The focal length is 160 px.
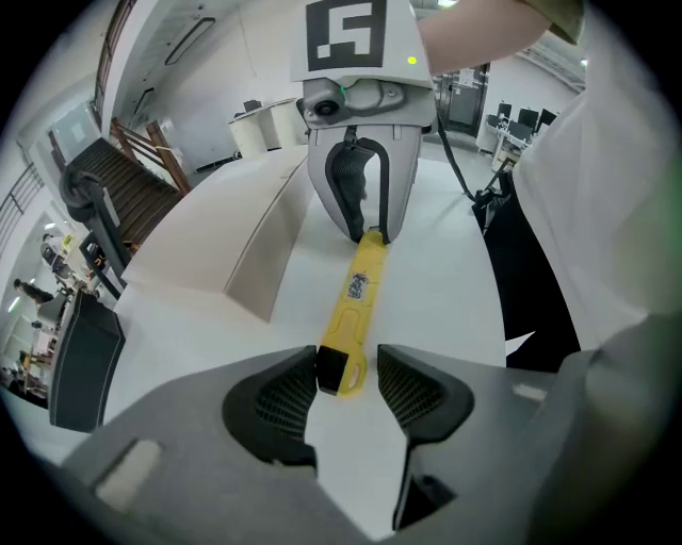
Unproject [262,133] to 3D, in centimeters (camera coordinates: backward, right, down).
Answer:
(-199.4, -133.1, -218.8)

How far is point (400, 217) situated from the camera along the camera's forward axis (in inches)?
5.04

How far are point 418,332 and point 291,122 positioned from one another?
2434mm

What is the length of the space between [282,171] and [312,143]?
7.7 cm

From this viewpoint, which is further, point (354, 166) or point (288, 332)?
point (354, 166)

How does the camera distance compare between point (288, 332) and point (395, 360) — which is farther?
point (288, 332)

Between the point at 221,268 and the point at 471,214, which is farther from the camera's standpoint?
the point at 471,214

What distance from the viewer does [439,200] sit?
21.7cm

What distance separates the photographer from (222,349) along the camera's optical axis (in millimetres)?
115

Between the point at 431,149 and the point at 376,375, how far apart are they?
3085 mm

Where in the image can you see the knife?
[357, 299]

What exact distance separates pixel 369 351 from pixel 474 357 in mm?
85

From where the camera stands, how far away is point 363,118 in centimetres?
9.3

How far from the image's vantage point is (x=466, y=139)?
2.492 meters

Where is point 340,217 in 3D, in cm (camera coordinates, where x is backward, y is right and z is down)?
(-15.3, -0.4, -4.9)

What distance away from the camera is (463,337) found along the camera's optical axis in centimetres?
10.6

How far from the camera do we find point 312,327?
125 millimetres

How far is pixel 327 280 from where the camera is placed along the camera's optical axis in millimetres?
150
